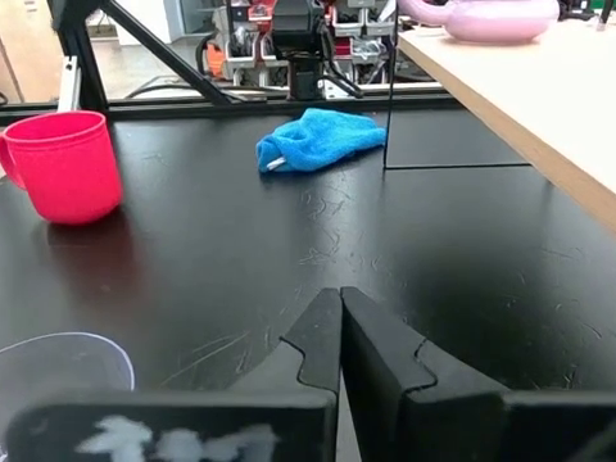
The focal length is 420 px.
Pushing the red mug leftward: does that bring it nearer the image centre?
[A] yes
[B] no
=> B
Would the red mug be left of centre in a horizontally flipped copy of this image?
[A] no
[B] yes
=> A
